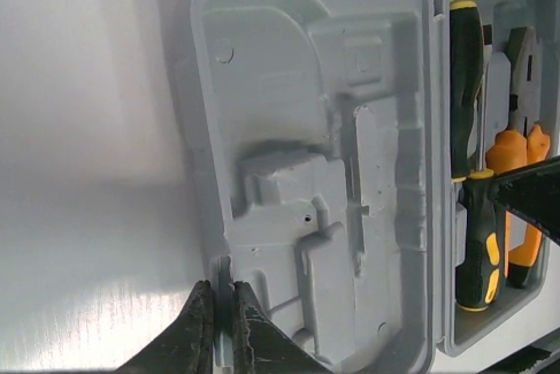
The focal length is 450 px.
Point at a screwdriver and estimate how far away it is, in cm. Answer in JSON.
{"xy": [466, 35], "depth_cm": 20.1}
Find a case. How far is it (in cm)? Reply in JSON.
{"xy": [313, 73], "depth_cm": 17.9}
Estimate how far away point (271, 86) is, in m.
0.170
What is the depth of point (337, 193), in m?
0.191
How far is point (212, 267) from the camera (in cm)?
16.1
